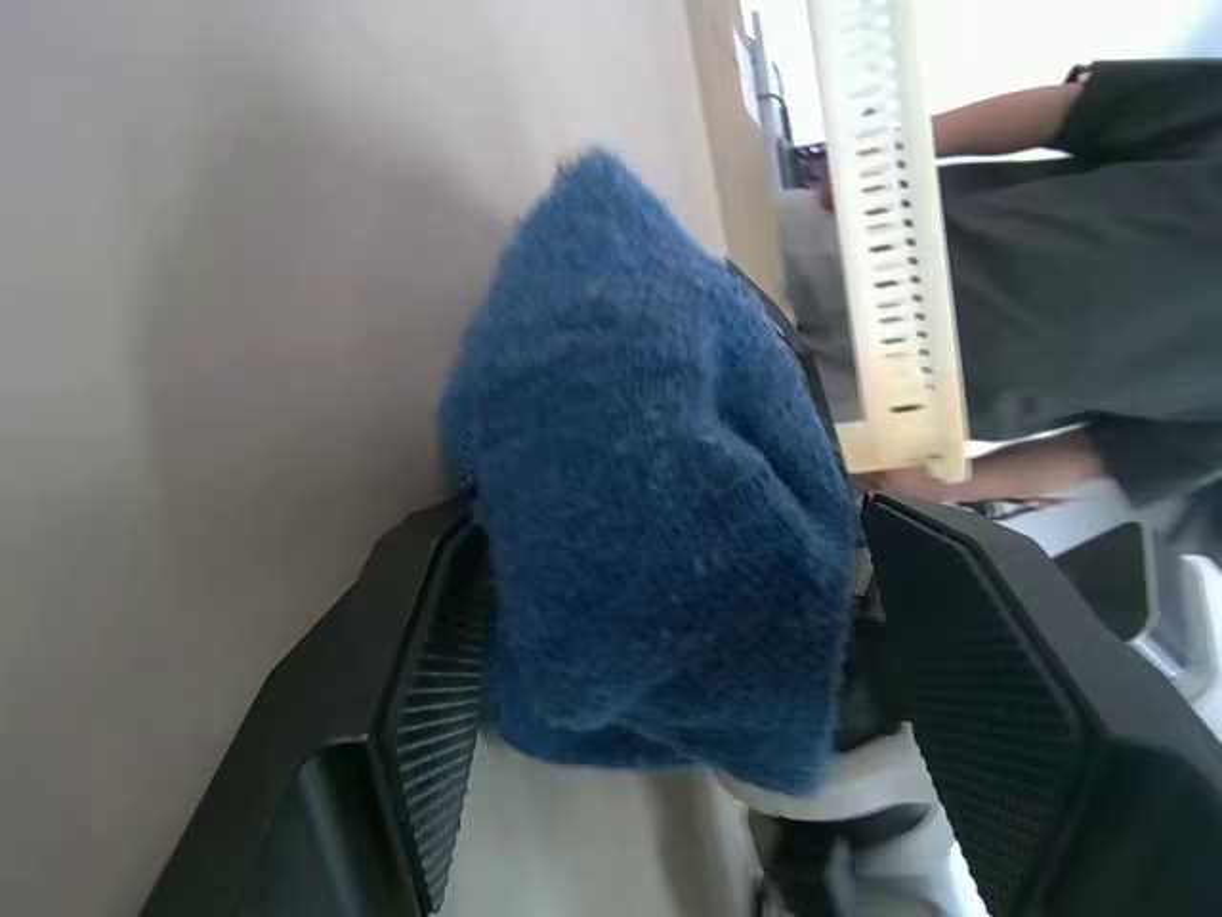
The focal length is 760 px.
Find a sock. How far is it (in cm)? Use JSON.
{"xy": [652, 553], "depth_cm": 7.9}
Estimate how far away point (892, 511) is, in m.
0.097
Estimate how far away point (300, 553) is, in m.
0.070
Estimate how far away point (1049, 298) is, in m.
0.901
